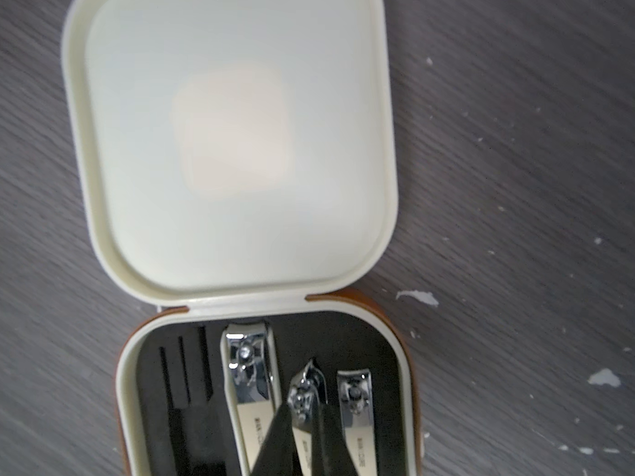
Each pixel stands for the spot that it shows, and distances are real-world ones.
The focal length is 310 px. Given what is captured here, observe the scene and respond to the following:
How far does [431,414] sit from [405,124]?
104 millimetres

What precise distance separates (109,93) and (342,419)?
0.460ft

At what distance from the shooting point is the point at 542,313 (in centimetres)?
11.4

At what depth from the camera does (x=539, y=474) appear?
4.75 inches

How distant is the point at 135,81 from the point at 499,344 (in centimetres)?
16.3

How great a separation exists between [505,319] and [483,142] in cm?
6.1

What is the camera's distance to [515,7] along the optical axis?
0.104 metres

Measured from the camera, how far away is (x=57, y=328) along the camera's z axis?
0.129 meters

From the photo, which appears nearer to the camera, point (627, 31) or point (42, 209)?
point (627, 31)

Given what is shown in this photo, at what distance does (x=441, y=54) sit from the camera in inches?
4.19

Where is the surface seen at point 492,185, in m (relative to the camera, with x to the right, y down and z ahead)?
(0.062, -0.017, 0.110)

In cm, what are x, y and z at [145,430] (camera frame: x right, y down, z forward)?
(-6.6, 6.9, 11.7)

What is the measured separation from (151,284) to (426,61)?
0.128 metres

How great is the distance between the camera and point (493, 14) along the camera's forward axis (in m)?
0.104

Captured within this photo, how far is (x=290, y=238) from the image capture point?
0.374 feet

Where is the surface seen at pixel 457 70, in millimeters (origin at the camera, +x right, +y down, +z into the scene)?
(48, -54, 107)

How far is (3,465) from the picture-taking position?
140 mm

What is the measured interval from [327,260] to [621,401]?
0.121m

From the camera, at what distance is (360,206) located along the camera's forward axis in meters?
0.112
